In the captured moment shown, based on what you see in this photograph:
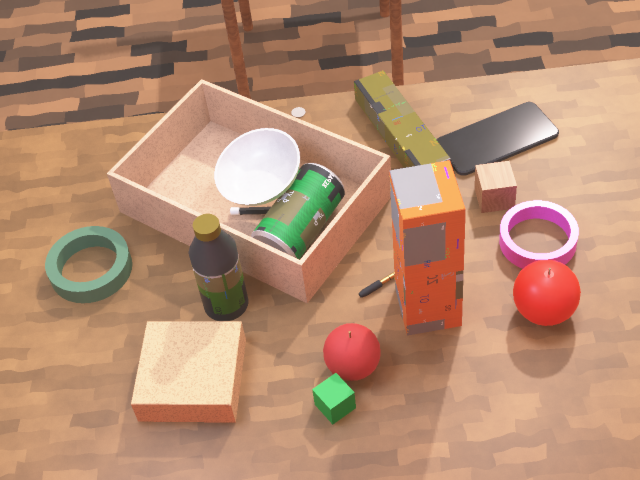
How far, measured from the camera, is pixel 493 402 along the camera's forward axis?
3.940 feet

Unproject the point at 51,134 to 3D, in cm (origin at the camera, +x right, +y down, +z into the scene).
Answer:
(-38.2, -15.0, 153.5)

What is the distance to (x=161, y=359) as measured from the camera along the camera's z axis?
4.025ft

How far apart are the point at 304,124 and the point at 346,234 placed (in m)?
0.168

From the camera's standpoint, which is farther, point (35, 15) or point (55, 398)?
point (35, 15)

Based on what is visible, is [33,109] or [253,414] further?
[33,109]

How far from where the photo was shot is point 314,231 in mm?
1324

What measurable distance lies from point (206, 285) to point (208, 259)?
0.148 ft

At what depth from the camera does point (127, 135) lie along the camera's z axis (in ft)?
4.990

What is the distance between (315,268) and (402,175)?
20.1cm

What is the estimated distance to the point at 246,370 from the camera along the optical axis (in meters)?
1.255

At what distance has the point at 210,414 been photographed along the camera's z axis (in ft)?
3.938

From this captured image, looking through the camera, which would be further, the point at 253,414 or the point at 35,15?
the point at 35,15

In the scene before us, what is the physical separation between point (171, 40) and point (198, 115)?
1.554 metres

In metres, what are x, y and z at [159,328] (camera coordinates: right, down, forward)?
(-0.187, 0.103, 1.255)

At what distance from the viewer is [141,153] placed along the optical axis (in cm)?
140.9

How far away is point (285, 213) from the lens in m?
1.307

